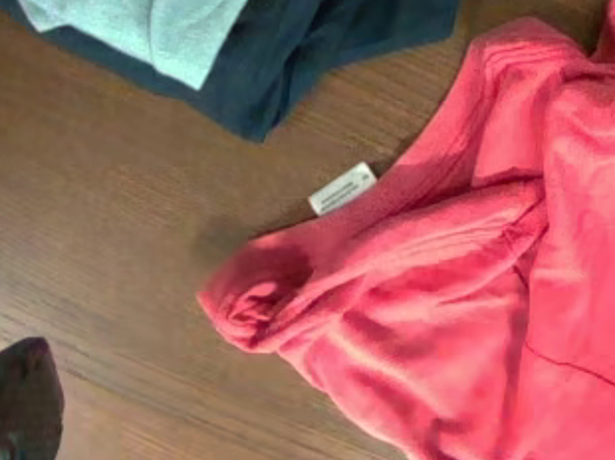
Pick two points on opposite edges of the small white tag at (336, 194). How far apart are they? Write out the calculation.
Physical span: about 3.4 cm
Edges: (313, 210), (371, 171)
Span in pixels = sqrt((371 - 313)^2 + (210 - 171)^2) = 70 px
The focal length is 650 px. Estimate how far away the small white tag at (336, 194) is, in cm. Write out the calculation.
Depth = focal length * physical span / span in pixels = 650 * 3.4 / 70 = 31.6 cm
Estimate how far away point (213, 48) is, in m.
0.245
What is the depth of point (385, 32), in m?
0.289
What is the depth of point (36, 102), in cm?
31.6
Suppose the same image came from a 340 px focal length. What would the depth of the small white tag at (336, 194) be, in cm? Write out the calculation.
Depth = focal length * physical span / span in pixels = 340 * 3.4 / 70 = 16.5 cm
